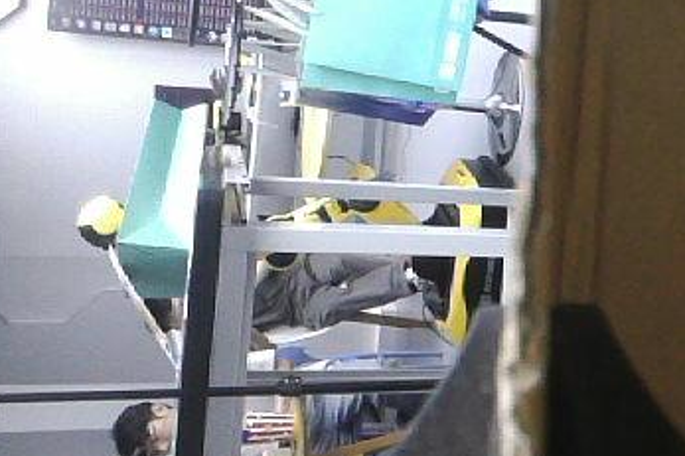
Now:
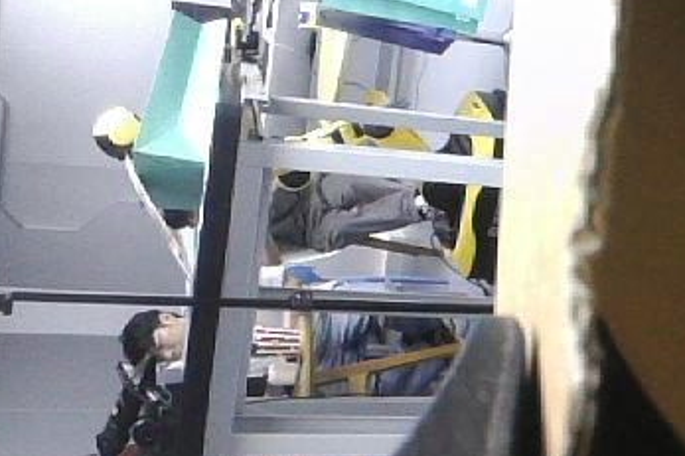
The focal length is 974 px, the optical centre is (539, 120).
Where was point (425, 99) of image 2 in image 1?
[410, 170]
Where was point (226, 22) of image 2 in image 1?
[206, 106]
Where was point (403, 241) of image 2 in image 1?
[395, 315]
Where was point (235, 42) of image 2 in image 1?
[217, 124]
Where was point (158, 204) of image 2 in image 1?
[143, 294]
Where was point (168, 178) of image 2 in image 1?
[152, 267]
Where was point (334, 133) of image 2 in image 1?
[320, 210]
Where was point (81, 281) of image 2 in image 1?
[69, 374]
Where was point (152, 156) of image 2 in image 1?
[136, 246]
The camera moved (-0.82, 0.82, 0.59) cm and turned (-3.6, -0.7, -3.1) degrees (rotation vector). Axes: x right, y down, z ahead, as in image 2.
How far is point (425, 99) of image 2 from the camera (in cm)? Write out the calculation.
Match in image 1: (410, 170)
Lens distortion: small
Without the rotation = (410, 170) rotated by (3.6, 0.7, 3.1) degrees = (421, 102)
Disparity in x = 421 − 425 = -4 px, too small to triangulate
Depth by eye ≈ 264.9 cm
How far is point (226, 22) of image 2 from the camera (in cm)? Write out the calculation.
Match in image 1: (206, 106)
Lens distortion: small
Without the rotation = (206, 106) rotated by (3.6, 0.7, 3.1) degrees = (221, 27)
Disparity in x = 221 − 226 = -5 px, too small to triangulate
Depth by eye ≈ 135.0 cm
